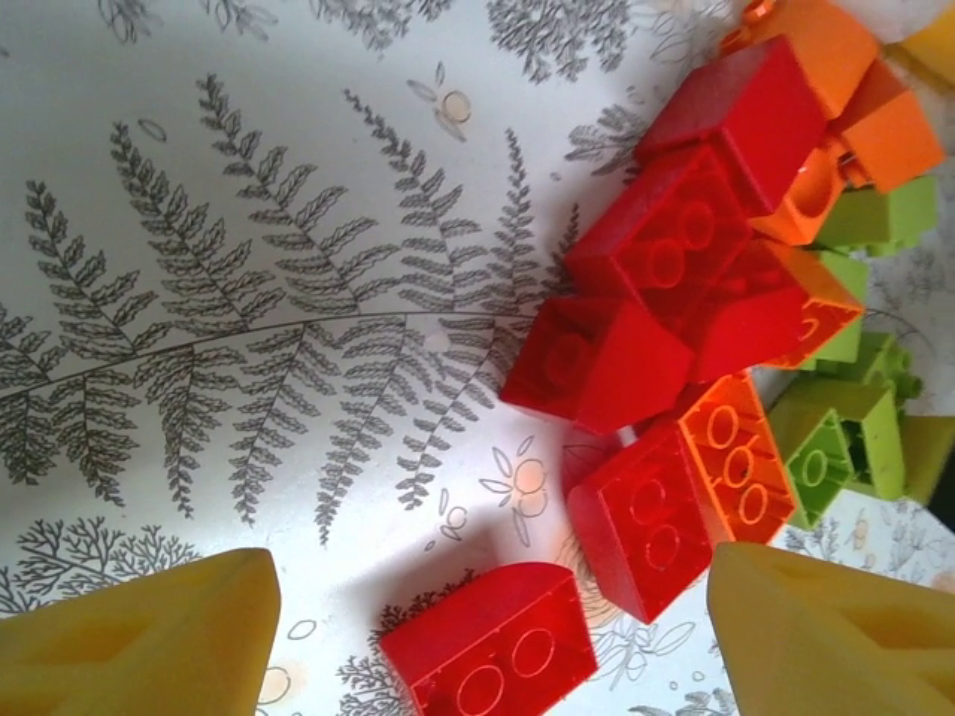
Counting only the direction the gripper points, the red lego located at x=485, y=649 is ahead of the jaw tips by 0.024 m.
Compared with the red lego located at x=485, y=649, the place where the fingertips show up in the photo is higher.
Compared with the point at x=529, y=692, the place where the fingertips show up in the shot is higher.
